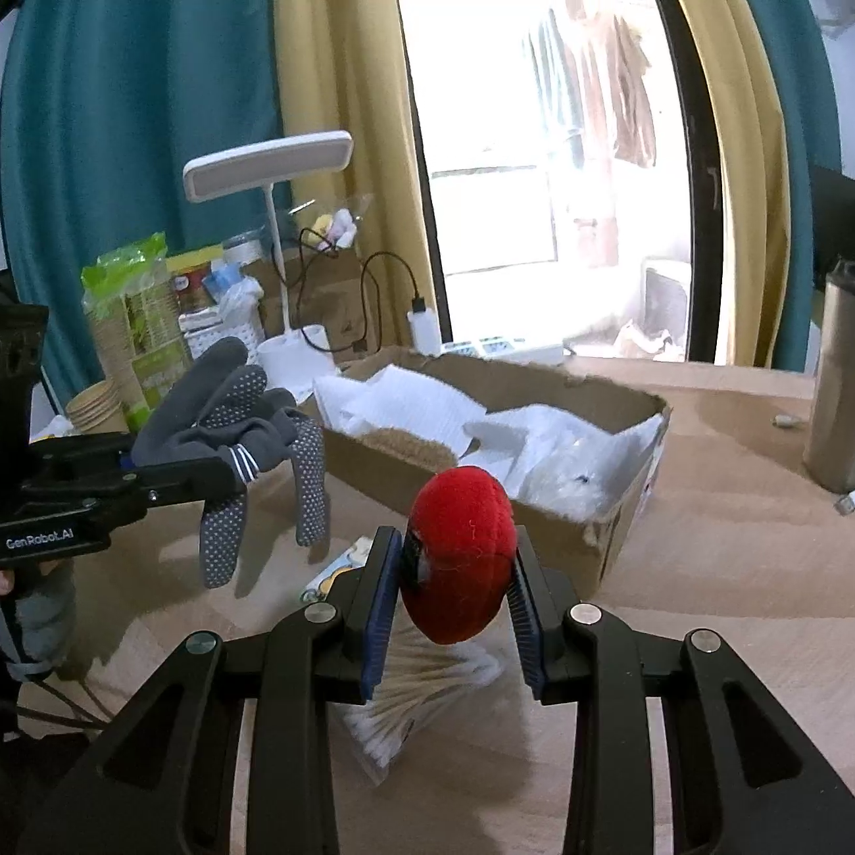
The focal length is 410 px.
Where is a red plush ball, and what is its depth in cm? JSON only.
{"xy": [461, 517], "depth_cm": 10.0}
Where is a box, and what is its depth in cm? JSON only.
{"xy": [581, 550], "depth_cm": 17.5}
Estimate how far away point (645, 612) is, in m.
0.18
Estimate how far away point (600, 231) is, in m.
2.13
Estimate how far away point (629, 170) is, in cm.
131.4
